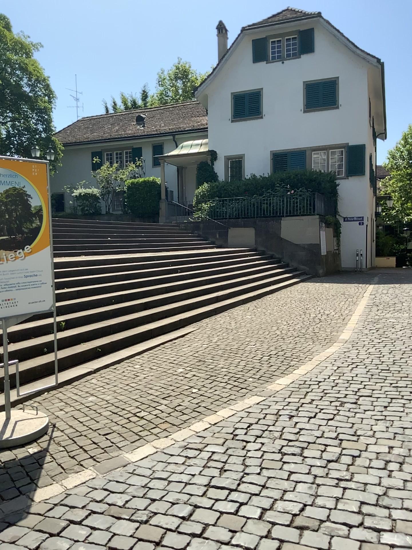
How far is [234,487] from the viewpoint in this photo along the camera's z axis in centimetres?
289

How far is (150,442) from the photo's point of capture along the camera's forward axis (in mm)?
3664

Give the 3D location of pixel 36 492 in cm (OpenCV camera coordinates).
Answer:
(-110, 141, 296)

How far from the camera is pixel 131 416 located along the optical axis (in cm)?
409

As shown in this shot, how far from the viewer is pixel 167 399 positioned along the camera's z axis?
4426 millimetres

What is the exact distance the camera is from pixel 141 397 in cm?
445

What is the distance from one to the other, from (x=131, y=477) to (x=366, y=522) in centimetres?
152

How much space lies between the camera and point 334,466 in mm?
3102

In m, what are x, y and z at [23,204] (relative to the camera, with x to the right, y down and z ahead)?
(-1.55, -0.58, 3.87)

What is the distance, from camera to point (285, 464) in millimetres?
3178

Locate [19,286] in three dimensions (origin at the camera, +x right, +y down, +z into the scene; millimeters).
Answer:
(-1585, 104, 3869)

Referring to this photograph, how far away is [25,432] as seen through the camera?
3682mm

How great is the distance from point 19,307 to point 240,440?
214cm

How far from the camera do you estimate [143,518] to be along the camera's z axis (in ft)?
8.57
